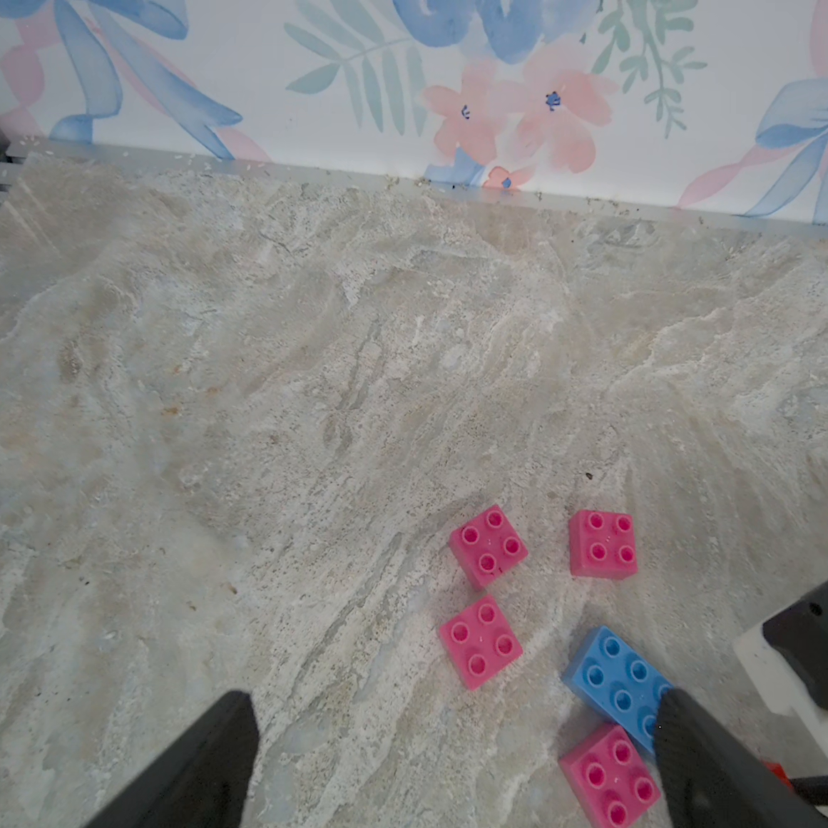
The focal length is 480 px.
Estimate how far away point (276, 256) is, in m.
0.35
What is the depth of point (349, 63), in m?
0.35
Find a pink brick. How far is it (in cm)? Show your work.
Location: (479, 642)
Edges: (453, 660), (508, 625)
Span in pixels = sqrt((508 - 453)**2 + (660 - 625)**2) = 65 px
Physical span ~ 3.2 cm
Depth = focal length * physical span / span in pixels = 480 * 3.2 / 65 = 23.6 cm
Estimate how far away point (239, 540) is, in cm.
26.7
